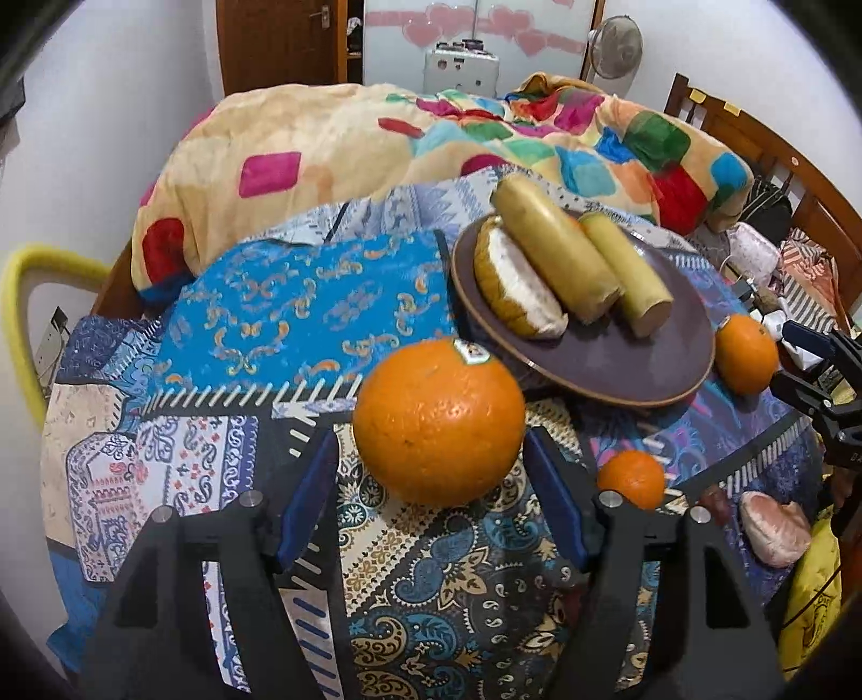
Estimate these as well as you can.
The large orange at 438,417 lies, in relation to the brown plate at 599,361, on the left side of it in the image.
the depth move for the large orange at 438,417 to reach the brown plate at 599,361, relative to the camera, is farther
